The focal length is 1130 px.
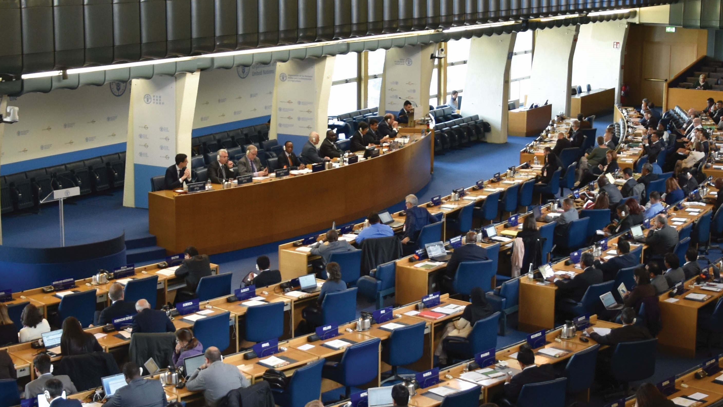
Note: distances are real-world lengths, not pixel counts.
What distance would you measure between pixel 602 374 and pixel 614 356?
0.51 metres

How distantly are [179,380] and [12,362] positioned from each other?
5.58ft

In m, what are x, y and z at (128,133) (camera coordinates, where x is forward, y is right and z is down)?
(22.29, -4.57, -1.37)

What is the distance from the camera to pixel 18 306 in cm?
1335

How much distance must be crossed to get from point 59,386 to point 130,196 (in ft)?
40.7

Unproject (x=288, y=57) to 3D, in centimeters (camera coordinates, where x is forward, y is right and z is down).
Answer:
(2219, -142, -286)

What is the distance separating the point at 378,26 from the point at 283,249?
28.8 ft

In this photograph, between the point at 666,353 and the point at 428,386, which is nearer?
the point at 428,386

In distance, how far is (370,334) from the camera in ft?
41.1

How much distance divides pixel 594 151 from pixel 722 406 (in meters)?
13.4

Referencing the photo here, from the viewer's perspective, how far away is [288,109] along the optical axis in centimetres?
2571

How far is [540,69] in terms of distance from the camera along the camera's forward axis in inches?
1448

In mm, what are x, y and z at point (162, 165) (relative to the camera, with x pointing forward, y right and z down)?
(21834, -3830, -721)

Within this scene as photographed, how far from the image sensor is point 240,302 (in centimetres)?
1378

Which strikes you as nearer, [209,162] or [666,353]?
[666,353]

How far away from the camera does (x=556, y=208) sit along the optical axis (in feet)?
61.4

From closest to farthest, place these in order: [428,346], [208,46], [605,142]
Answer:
[428,346]
[208,46]
[605,142]

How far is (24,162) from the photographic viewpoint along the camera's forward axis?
2242 centimetres

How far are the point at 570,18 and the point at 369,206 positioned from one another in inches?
556

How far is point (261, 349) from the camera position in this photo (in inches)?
465

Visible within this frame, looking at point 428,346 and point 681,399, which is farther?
point 428,346

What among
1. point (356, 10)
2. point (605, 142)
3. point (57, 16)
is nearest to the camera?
point (57, 16)

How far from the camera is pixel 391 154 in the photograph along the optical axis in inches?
918
